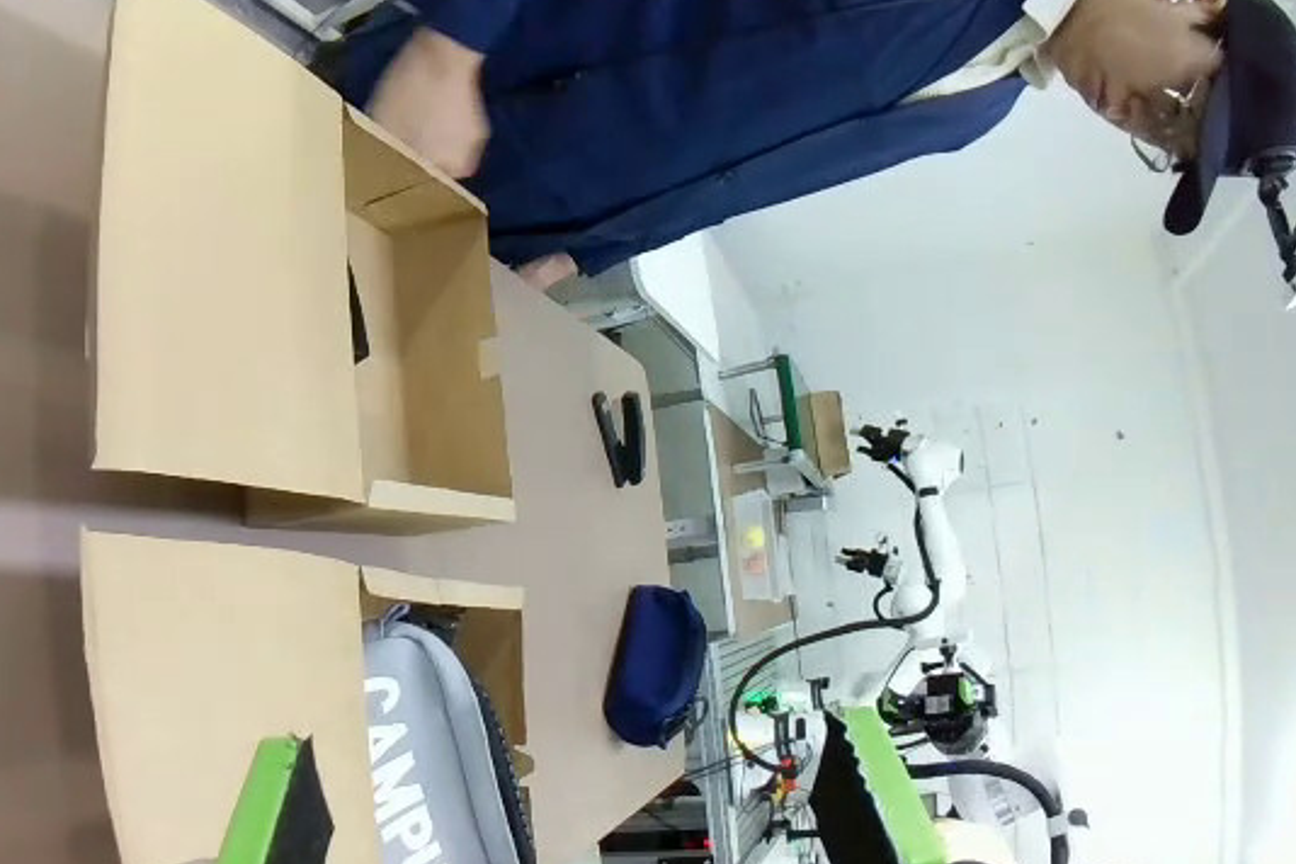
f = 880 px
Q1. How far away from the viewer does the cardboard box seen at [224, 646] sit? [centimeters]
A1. 32 cm

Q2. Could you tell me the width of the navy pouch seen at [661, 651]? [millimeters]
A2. 105 mm

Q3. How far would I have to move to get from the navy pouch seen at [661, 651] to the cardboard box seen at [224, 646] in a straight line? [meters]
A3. 0.76 m

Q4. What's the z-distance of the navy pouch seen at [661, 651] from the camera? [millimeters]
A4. 1019 mm

